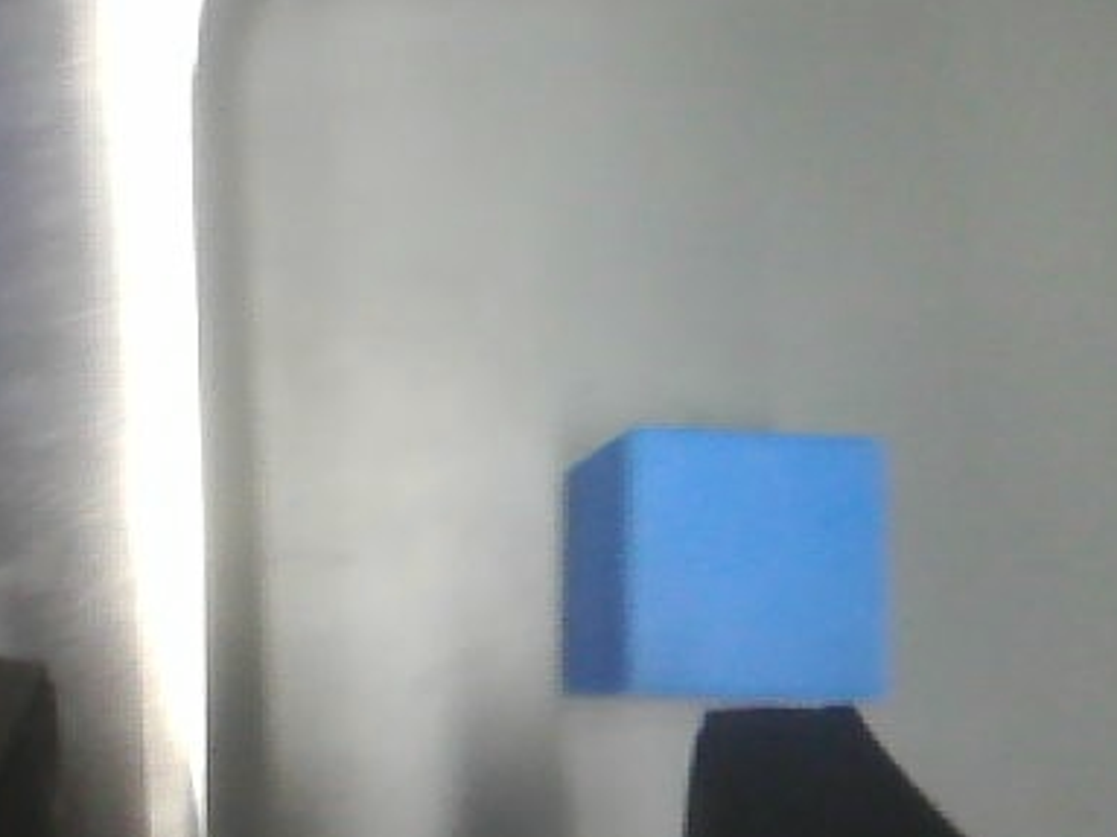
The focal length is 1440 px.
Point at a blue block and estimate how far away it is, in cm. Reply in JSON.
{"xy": [727, 552], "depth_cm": 18.9}
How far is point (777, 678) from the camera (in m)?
0.187
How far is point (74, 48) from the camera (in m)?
0.233
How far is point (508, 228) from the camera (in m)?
0.233
